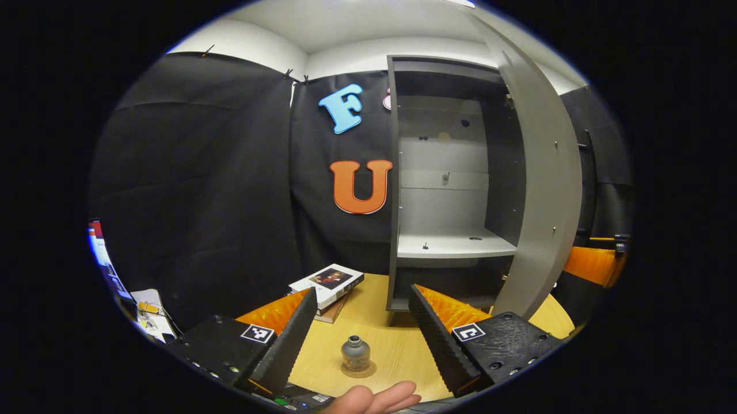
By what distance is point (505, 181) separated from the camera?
471 mm

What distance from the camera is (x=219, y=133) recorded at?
0.564m

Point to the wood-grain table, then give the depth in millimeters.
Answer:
(374, 322), 528 millimeters

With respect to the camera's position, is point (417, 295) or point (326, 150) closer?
point (417, 295)

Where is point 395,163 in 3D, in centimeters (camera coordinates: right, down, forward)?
(6.5, -11.5, 39.1)

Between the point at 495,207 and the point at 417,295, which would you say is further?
the point at 495,207

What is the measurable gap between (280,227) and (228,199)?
1.103ft

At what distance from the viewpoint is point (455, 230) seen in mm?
617

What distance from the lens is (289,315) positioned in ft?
0.303

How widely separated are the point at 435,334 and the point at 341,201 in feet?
2.820

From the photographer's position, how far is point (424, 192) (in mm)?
670

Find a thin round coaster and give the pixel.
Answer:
(361, 374)

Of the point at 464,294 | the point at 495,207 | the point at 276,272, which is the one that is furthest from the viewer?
the point at 276,272

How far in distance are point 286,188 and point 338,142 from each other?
1.314 feet

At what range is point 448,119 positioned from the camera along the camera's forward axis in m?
0.605

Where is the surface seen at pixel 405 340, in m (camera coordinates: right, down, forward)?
(0.121, 0.472, 0.430)

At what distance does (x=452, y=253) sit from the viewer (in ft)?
1.378

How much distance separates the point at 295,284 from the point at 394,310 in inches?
14.40

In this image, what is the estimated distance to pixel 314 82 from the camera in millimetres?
902
